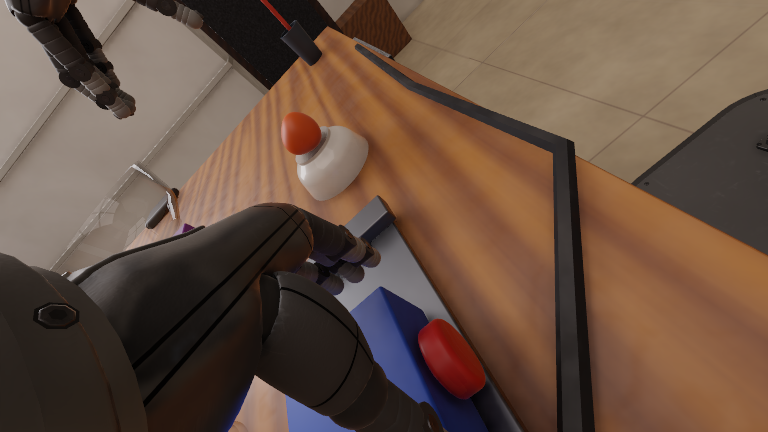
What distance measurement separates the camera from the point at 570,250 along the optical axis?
0.622 feet

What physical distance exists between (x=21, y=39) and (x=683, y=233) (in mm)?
1994

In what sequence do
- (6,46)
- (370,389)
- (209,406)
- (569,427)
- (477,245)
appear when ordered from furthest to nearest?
1. (6,46)
2. (477,245)
3. (569,427)
4. (370,389)
5. (209,406)

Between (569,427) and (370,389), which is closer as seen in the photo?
(370,389)

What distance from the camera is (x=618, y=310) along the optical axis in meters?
0.17

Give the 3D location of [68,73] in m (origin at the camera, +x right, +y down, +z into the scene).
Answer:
(-0.250, -0.113, 0.250)

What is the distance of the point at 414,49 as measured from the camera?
7.487 feet

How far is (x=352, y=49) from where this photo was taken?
2.194 ft

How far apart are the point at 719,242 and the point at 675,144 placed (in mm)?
1033

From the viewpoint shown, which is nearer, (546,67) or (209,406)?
(209,406)

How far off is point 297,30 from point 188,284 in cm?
83.2

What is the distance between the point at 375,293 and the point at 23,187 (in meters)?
2.13

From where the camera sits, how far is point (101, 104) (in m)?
0.27

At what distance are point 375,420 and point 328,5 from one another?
293.6 centimetres

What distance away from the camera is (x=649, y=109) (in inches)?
39.65

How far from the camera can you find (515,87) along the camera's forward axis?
143.6cm

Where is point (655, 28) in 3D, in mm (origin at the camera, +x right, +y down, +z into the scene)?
(985, -680, 1143)

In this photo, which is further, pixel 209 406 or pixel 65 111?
pixel 65 111

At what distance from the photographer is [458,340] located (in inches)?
6.72

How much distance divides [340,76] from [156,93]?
1294 millimetres

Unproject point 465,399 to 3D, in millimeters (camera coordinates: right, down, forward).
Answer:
(43, 98, 168)

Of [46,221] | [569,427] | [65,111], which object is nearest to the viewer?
[569,427]

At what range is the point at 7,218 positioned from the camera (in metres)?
1.53
